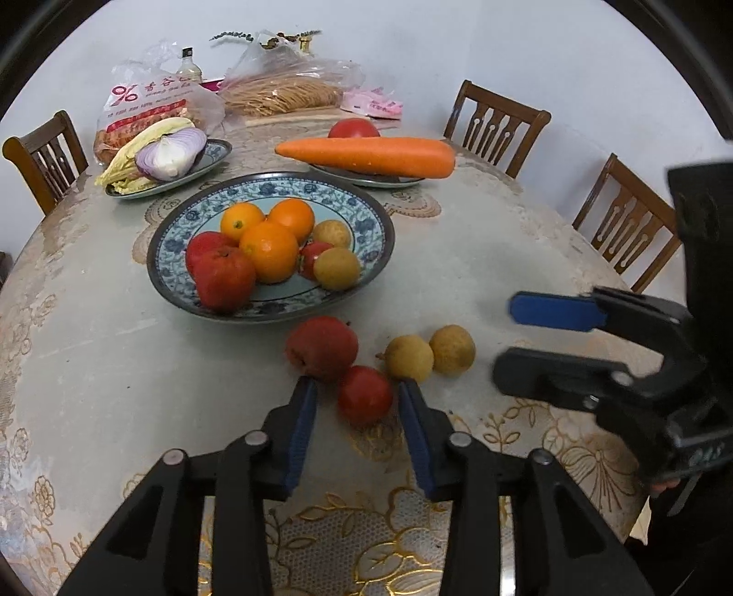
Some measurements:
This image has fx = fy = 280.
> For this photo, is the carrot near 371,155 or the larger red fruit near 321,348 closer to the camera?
the larger red fruit
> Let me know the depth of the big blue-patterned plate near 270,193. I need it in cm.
23.0cm
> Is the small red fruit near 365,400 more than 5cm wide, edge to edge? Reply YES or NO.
NO
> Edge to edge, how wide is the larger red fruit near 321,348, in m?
0.030m
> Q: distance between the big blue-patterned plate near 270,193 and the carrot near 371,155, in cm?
10.2cm
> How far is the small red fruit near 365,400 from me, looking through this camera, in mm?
109mm
